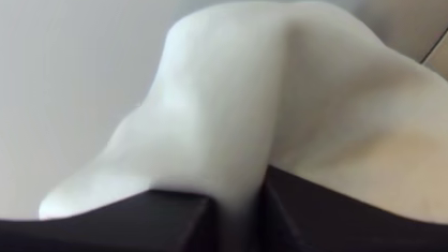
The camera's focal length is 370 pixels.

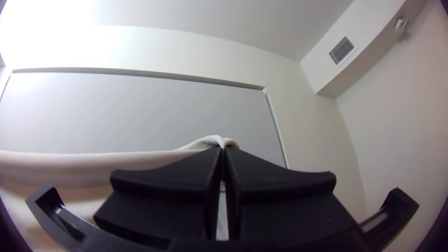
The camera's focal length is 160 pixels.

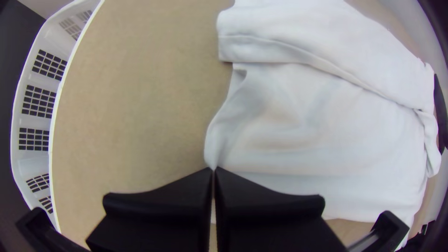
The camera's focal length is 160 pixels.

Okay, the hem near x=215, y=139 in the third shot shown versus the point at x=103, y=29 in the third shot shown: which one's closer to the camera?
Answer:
The hem near x=215, y=139 in the third shot shown is closer to the camera.
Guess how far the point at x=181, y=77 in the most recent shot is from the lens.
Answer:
I'd estimate 141 mm.
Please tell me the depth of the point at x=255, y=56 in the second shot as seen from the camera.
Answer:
About 1149 mm.
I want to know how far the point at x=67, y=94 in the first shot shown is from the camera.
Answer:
Roughly 419 mm.
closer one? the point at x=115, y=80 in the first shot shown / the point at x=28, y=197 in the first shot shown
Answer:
That would be the point at x=115, y=80 in the first shot shown.
